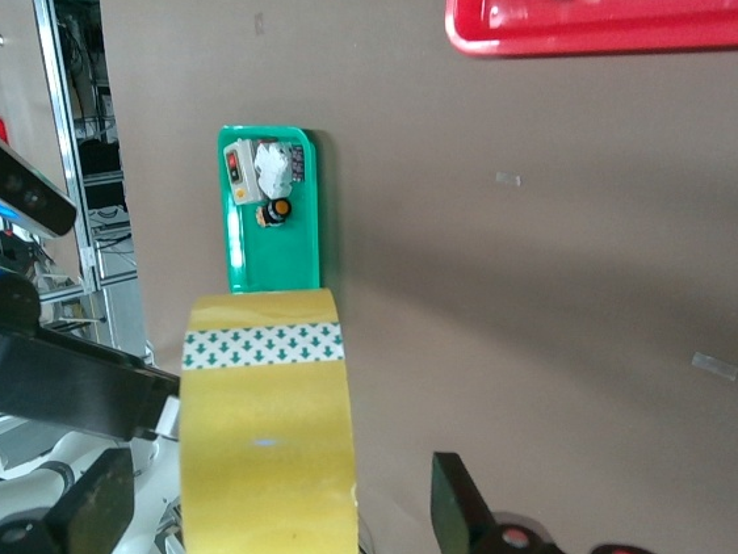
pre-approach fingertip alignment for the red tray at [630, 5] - right by 0.260 metres; up by 0.247 metres
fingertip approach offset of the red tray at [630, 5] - 0.265 metres
